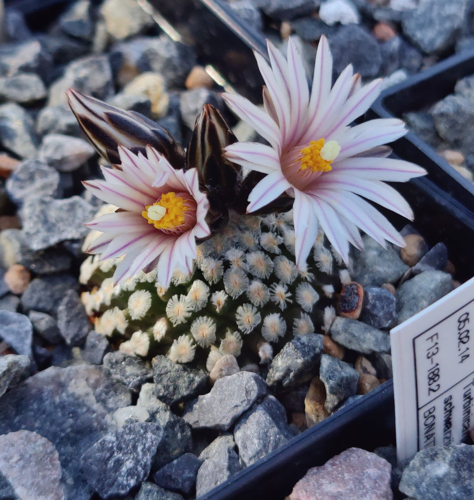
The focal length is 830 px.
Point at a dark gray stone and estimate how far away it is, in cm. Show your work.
Pixel: (225, 401)
Edge pixels: (189, 423), (261, 378)
Size in the image = √((261 − 189)² + (423 − 378)²) = 85 px
Real size ≈ 1.2 cm
Distance from the camera = focal length × real size ÷ size in the image = 830 × 1.2 ÷ 85 = 11.7 cm
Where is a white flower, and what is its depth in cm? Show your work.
Pixel: (322, 152)
Edge pixels: (269, 44), (381, 244)
Size in the image = √((381 − 269)² + (244 − 44)²) = 229 px
Real size ≈ 3.0 cm
Distance from the camera = focal length × real size ÷ size in the image = 830 × 3.0 ÷ 229 = 10.9 cm
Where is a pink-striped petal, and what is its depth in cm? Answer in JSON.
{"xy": [267, 191], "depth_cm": 10.0}
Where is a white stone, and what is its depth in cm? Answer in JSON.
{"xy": [131, 414], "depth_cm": 12.0}
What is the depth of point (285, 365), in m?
0.119
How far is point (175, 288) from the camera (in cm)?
11.9
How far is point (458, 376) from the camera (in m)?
0.109
